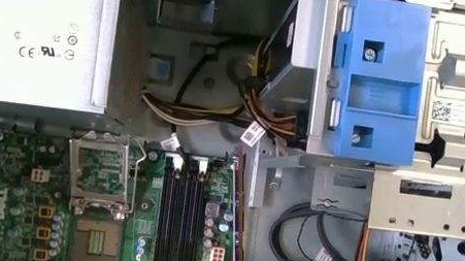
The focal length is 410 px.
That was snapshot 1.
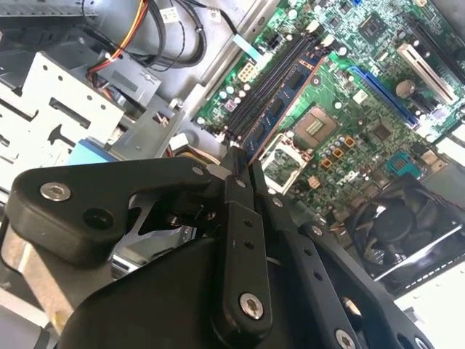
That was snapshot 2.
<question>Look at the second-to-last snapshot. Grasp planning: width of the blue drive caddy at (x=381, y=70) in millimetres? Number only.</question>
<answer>46</answer>
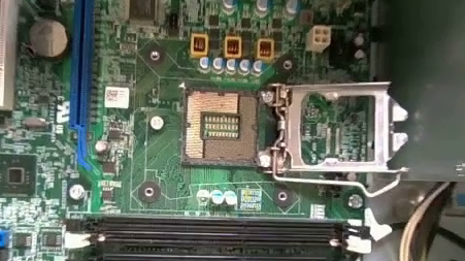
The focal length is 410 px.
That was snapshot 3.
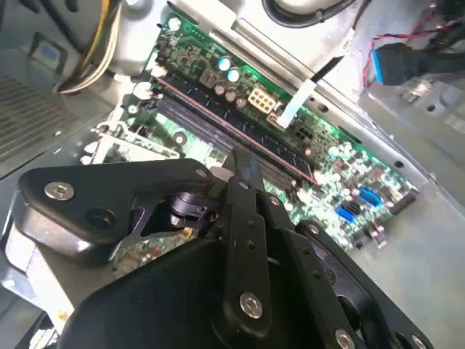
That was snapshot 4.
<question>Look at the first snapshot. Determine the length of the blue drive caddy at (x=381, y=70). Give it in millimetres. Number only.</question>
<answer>80</answer>
